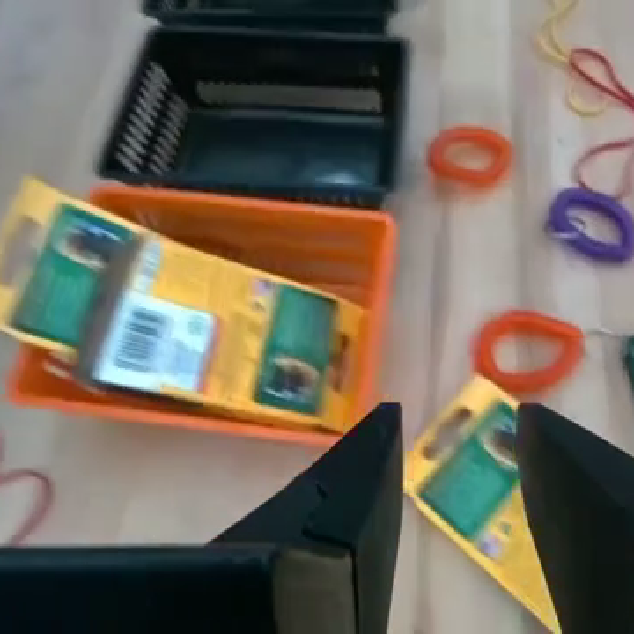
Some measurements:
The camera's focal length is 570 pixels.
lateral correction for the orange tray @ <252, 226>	left
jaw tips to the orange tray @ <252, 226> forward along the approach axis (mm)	184
